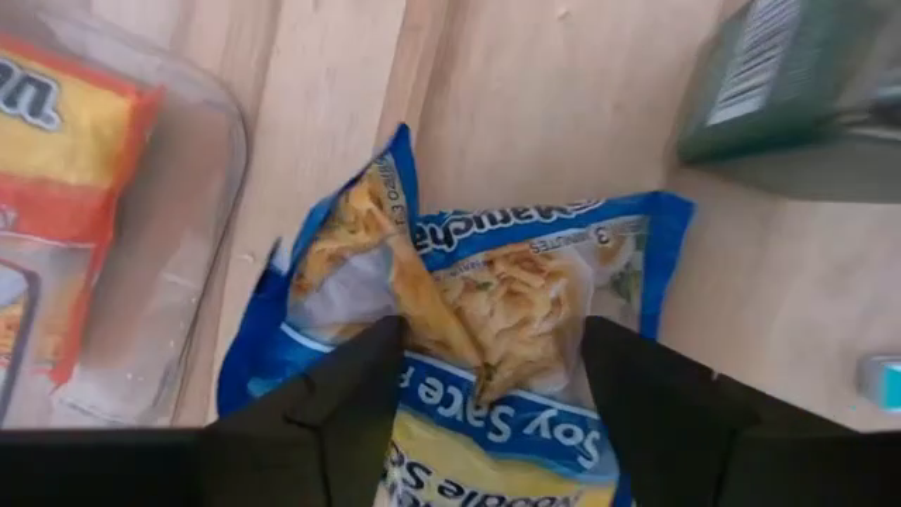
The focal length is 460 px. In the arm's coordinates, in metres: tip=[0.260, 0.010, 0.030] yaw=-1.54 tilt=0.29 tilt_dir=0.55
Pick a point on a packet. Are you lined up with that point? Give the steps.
Packet: pixel (76, 113)
Spot straight below the gripper: (496, 336)
Offset right in the picture ≈ -0.118 m
Offset up in the picture ≈ 0.059 m
Picture right, in the arm's axes = (cos(yaw), sin(yaw)) = (cos(-1.54), sin(-1.54)) = (0.031, -1.000)
Picture up, in the arm's axes = (-sin(yaw), cos(yaw)) = (1.000, 0.031)
Move = offset right × picture right + offset up × picture up = -0.118 × (0.031, -1.000) + 0.059 × (1.000, 0.031) = (0.055, 0.120) m
Target = tip + move = (0.260, 0.010) + (0.055, 0.120) = (0.315, 0.130) m
Length of the move = √(0.055² + 0.120²) = 0.132 m
Lined up (within 0.02 m)? 0.132 ≥ 0.02, so no
